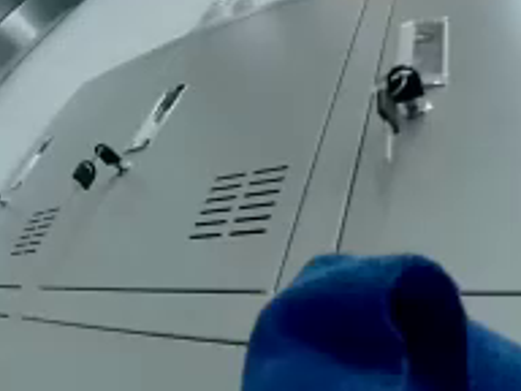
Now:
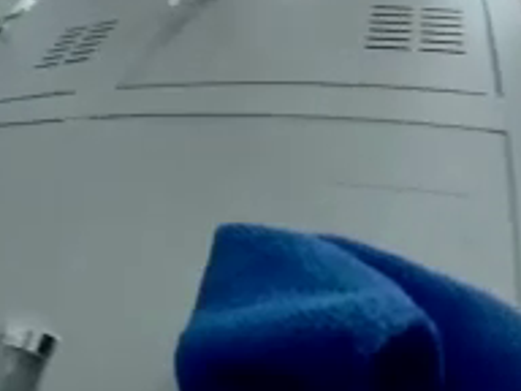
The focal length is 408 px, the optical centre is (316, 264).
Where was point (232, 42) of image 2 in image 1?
[483, 211]
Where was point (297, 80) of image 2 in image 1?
out of view
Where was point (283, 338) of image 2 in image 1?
moved
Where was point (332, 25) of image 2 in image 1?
out of view
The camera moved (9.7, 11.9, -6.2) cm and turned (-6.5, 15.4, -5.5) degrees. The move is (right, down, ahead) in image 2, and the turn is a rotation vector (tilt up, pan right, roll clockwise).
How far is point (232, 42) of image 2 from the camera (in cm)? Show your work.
In image 1: (483, 211)
Lens distortion: too large to triangulate
Estimated depth ~ 28.0 cm
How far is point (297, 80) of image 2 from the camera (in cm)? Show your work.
In image 1: out of view, so can't triangulate
Estimated depth ~ 24.7 cm
